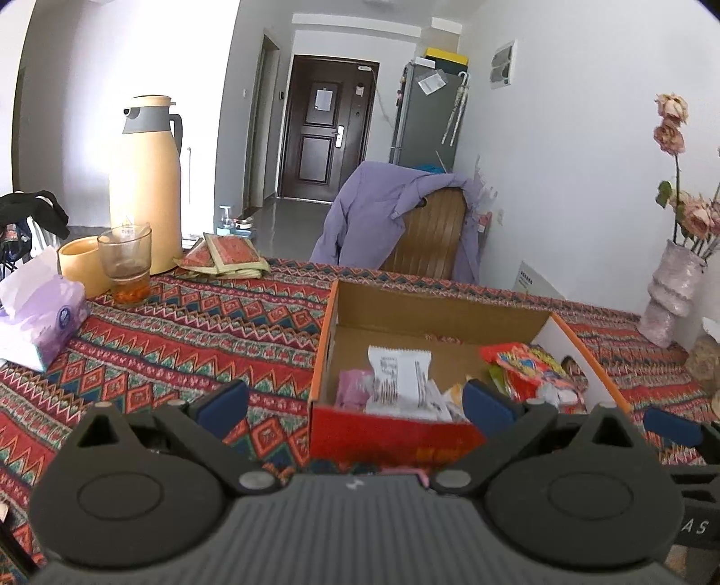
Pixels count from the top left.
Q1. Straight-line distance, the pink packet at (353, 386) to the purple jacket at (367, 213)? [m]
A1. About 0.909 m, straight-line.

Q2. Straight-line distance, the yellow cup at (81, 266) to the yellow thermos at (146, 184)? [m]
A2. About 0.170 m, straight-line.

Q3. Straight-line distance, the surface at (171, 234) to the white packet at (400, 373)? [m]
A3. About 0.462 m, straight-line.

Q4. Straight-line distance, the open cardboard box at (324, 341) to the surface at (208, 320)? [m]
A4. About 0.210 m, straight-line.

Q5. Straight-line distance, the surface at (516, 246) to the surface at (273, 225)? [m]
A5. About 2.506 m, straight-line.

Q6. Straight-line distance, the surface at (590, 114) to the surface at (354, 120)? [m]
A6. About 3.747 m, straight-line.

